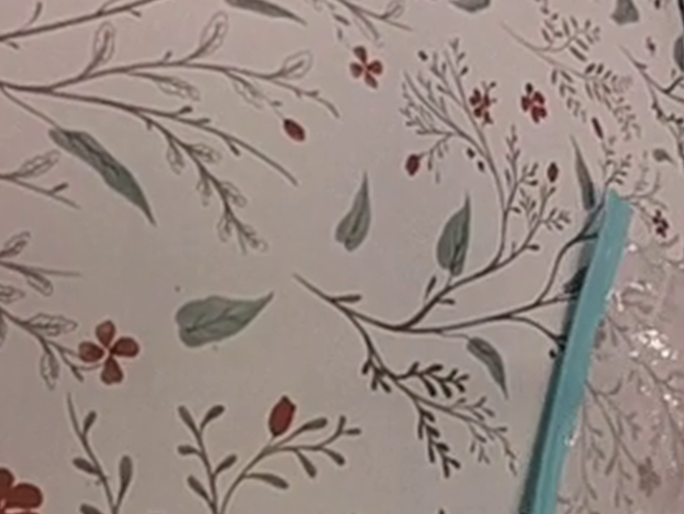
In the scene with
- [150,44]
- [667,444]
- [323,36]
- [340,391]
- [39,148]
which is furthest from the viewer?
[667,444]

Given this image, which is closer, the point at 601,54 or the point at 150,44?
the point at 150,44

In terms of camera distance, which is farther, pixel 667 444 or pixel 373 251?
pixel 667 444

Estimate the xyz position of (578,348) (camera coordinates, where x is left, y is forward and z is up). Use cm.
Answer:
(-9.2, 32.7, -3.5)

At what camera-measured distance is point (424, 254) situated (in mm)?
283

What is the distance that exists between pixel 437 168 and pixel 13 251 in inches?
6.04

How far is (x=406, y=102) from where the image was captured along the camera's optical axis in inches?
11.47

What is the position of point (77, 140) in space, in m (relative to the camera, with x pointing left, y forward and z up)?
(0.066, 0.208, 0.030)

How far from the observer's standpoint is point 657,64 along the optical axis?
43.4 cm

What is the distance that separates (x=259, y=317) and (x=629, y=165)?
22.8cm

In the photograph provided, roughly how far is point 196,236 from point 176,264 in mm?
10

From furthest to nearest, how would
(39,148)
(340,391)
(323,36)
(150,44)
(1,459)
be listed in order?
(323,36) > (340,391) > (150,44) > (39,148) > (1,459)

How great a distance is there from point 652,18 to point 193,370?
1.125ft

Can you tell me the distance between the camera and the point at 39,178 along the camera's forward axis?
0.200 metres

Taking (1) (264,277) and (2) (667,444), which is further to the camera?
(2) (667,444)

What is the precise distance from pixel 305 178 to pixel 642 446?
0.203 meters

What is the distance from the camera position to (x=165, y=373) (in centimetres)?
21.3

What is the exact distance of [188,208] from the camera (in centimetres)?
22.7

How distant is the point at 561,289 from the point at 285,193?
135mm

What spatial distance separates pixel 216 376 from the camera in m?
0.222

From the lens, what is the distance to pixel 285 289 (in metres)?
0.243

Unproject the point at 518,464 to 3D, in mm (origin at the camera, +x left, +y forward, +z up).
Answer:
(-63, 296, -73)

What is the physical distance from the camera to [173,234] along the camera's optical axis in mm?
222
